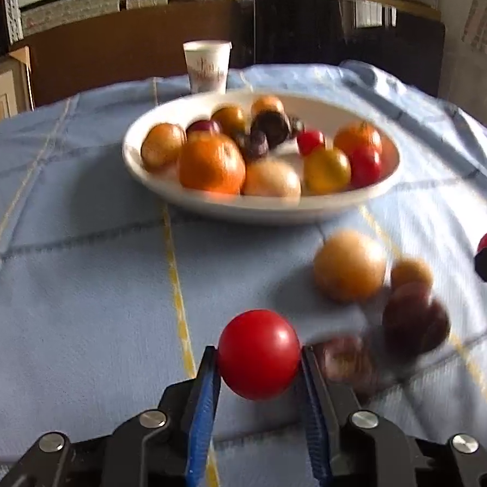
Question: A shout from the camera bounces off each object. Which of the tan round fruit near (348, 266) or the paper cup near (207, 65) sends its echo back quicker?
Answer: the tan round fruit

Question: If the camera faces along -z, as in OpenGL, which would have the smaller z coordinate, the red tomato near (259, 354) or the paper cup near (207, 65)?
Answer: the paper cup

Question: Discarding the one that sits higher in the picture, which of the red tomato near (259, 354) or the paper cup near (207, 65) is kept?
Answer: the red tomato

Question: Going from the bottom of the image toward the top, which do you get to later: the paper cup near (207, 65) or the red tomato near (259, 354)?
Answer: the paper cup

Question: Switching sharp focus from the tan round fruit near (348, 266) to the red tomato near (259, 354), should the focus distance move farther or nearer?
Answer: nearer

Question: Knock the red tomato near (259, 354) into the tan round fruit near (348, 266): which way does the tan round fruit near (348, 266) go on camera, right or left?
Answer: right

